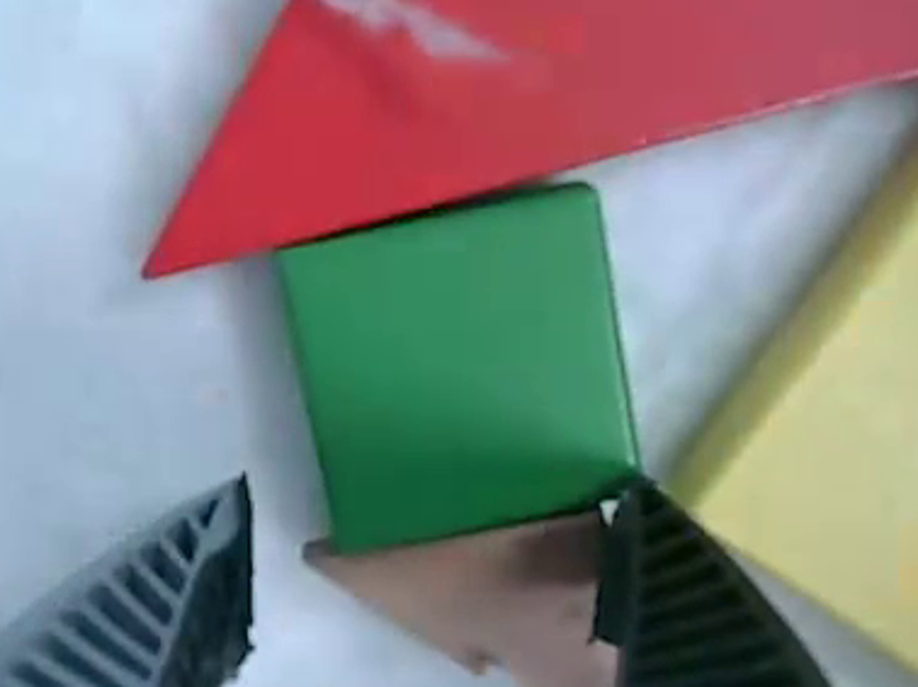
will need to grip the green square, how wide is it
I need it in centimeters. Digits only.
3.4
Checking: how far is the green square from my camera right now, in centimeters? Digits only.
11.8
